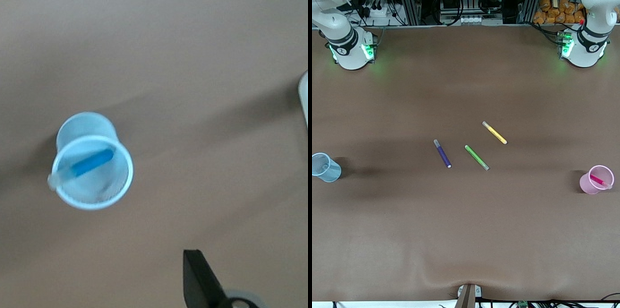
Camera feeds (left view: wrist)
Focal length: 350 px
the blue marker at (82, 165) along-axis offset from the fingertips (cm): 28.7
